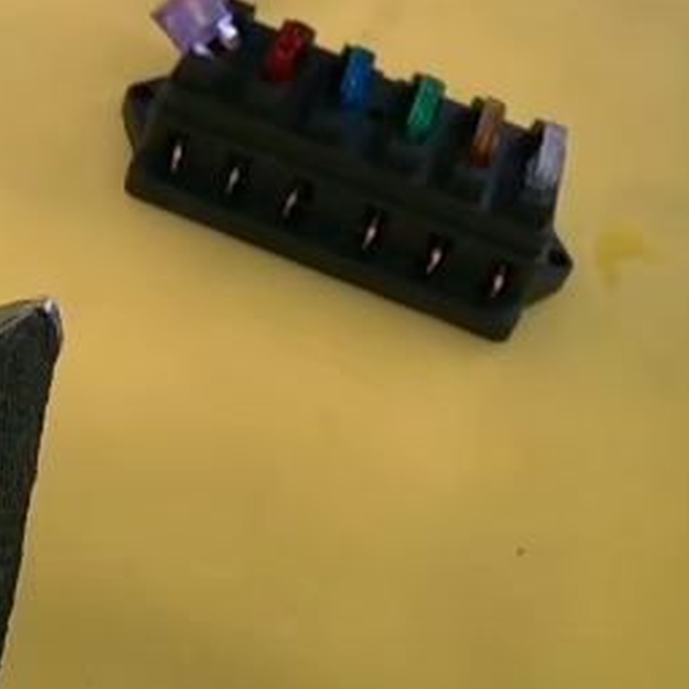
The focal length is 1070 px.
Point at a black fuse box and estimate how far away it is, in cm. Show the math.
Position in the image: (312, 158)
Endpoints: (314, 268), (389, 80)
Apparent span = √((389 - 314)² + (268 - 80)²) = 202 px
True span ≈ 4.8 cm
Depth = focal length × true span / apparent span = 1070 × 4.8 / 202 = 25.4 cm
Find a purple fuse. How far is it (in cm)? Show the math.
Position in the image: (193, 17)
Endpoints: (173, 43), (226, 1)
Apparent span = √((226 - 173)² + (43 - 1)²) = 68 px
True span ≈ 1.6 cm
Depth = focal length × true span / apparent span = 1070 × 1.6 / 68 = 25.2 cm
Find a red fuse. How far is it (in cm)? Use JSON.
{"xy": [293, 39], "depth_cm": 24.2}
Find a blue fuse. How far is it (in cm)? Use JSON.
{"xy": [360, 63], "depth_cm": 24.2}
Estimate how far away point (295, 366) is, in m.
0.230
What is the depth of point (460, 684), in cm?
18.7
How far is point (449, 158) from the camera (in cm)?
24.1
